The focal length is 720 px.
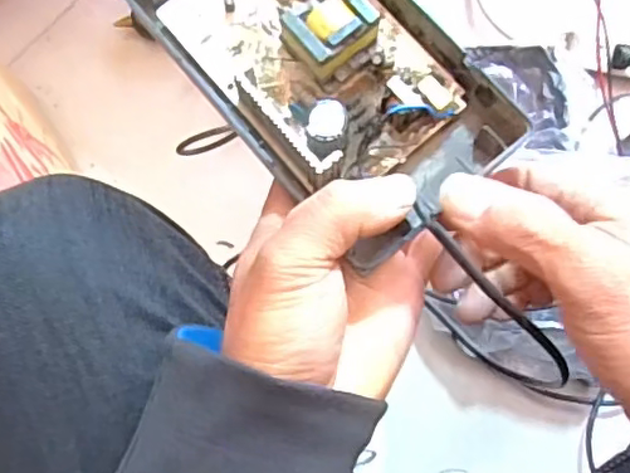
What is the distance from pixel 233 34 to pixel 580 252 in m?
0.176

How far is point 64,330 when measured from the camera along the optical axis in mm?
305

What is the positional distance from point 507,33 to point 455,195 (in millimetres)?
606

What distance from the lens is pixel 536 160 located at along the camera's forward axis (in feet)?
2.428

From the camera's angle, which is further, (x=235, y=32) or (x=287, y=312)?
(x=235, y=32)

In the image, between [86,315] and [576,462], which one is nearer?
[86,315]

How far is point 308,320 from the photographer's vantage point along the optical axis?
271 millimetres

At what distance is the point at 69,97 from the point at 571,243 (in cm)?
70.3

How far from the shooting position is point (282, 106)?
1.031ft

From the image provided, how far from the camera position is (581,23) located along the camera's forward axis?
792 millimetres

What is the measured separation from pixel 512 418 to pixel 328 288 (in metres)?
0.564

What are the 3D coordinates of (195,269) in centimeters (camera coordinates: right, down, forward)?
(-5.8, 1.6, 35.5)

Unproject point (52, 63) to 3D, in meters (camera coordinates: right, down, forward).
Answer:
(-0.303, -0.199, 0.826)

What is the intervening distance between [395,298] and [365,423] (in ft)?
0.183

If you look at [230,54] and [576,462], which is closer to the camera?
[230,54]

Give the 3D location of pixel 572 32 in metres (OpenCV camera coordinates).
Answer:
(0.286, -0.227, 0.795)

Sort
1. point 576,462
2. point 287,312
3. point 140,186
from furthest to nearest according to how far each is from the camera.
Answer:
point 140,186 > point 576,462 > point 287,312

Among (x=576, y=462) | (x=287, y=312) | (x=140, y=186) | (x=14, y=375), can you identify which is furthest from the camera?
(x=140, y=186)

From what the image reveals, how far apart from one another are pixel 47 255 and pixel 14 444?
0.258 feet

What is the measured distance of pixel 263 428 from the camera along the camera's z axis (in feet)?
0.906

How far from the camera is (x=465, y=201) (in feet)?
0.880

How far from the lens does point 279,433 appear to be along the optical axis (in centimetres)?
27.8

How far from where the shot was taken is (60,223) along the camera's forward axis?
315 millimetres
